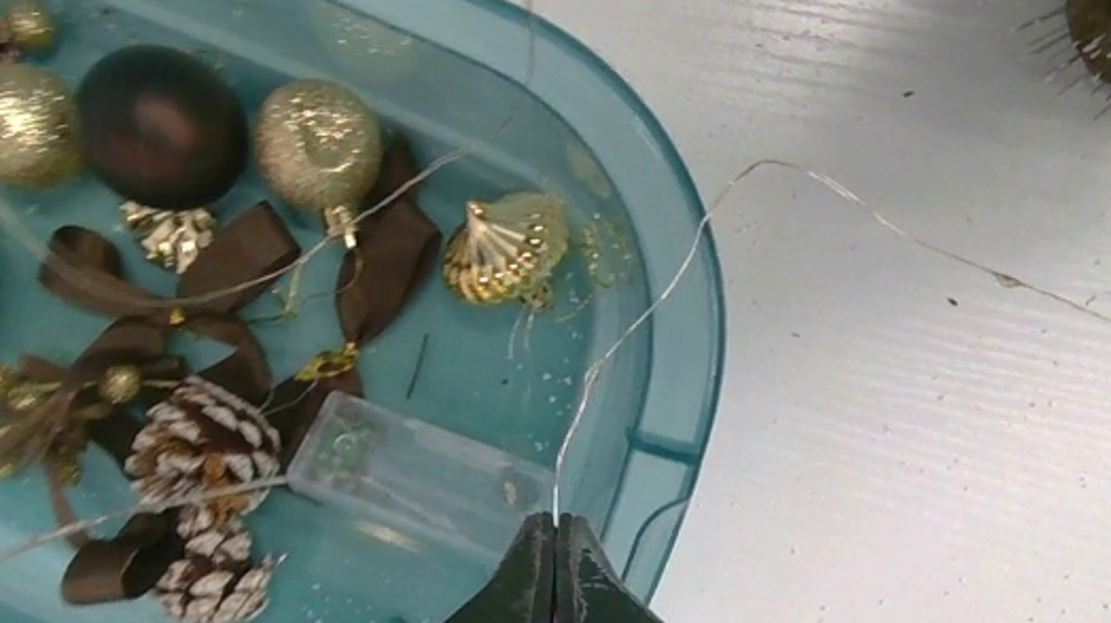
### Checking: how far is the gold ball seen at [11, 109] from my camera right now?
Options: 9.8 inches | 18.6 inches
9.8 inches

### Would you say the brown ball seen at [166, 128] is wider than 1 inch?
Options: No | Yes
Yes

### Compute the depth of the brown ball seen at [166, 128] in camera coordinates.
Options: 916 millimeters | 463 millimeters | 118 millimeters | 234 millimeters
234 millimeters

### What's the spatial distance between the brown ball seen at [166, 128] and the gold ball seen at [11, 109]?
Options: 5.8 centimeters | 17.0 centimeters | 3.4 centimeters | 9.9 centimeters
5.8 centimeters

